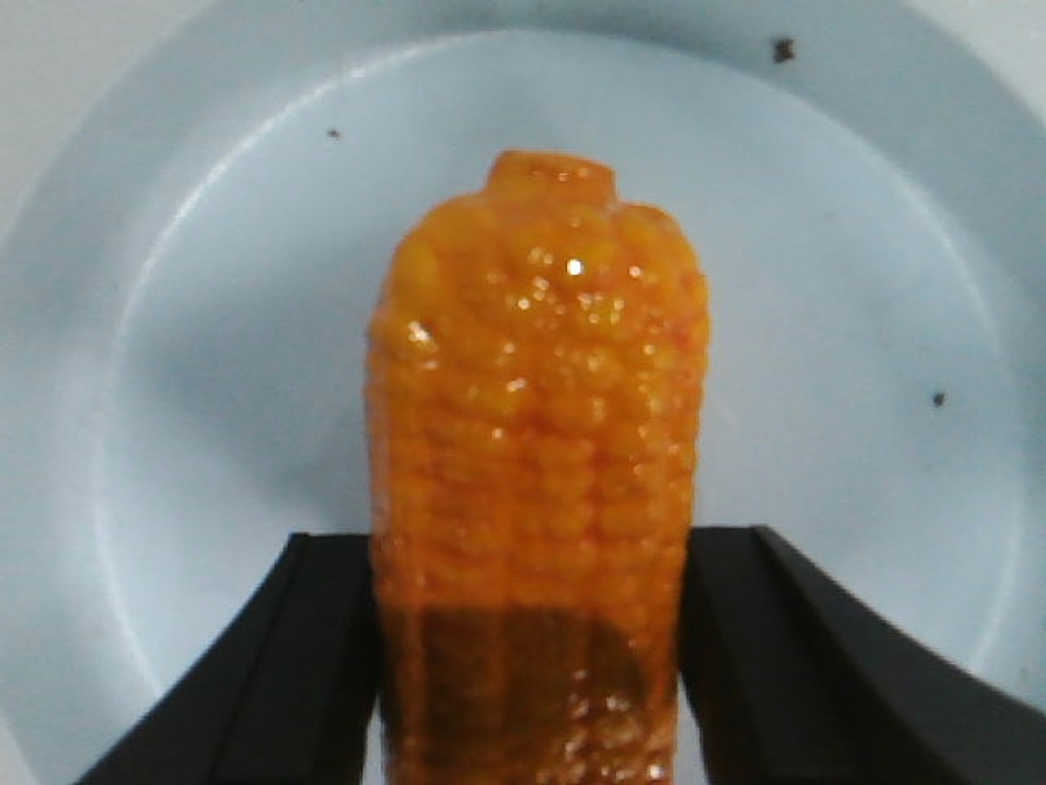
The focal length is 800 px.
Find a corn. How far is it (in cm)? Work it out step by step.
Location: (535, 360)
Edge pixels: (371, 468), (693, 468)
Span in the image = 693 - 371 = 322 px
Real span ≈ 3.9 cm
Depth = focal length * real span / span in the image = 800 * 3.9 / 322 = 9.7 cm
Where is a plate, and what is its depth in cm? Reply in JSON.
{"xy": [198, 252], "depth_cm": 13.3}
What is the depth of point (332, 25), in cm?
12.9
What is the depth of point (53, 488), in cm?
13.9
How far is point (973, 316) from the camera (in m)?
0.129
